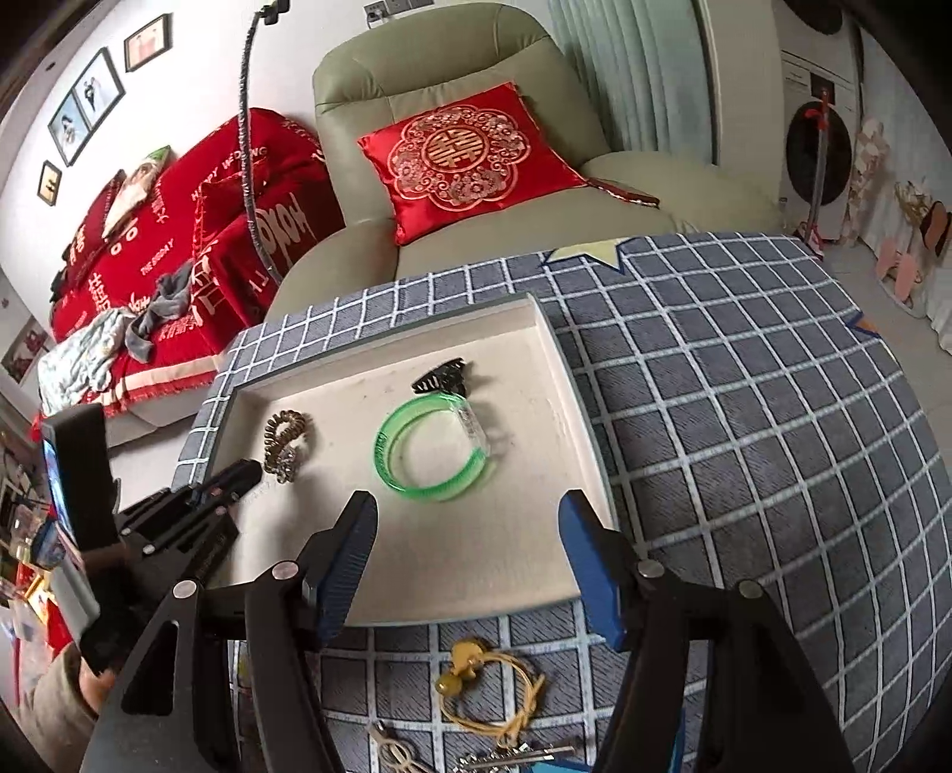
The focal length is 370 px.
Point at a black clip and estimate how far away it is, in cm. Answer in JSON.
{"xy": [447, 377], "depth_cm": 25.6}
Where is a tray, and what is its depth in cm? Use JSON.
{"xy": [481, 554], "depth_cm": 19.2}
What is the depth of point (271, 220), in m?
0.820
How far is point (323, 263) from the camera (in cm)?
62.6
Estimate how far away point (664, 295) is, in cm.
27.3
